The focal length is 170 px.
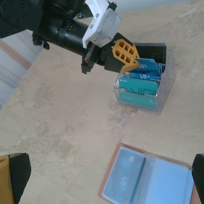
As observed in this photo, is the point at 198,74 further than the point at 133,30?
No

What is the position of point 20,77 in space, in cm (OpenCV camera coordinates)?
(-37.3, -11.2, 77.5)

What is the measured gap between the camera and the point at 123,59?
0.302 meters

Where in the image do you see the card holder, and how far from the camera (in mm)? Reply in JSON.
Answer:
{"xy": [148, 179], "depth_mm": 277}

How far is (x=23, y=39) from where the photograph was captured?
0.756 metres

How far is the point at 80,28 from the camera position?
28.9 cm

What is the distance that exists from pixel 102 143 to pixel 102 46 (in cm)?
20.6

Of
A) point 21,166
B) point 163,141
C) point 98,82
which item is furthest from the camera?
point 98,82

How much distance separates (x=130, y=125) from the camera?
0.356m

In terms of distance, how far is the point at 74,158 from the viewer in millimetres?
384

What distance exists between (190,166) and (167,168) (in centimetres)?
3.7

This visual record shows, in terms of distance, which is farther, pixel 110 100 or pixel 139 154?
pixel 110 100

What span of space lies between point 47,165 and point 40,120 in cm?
15.2

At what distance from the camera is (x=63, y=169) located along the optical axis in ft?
1.261

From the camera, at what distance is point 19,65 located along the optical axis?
2.506 feet

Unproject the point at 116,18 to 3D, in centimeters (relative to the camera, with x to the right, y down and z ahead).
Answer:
(2.0, -11.9, 23.7)

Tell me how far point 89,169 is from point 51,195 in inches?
4.09

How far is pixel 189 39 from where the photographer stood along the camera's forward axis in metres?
0.392
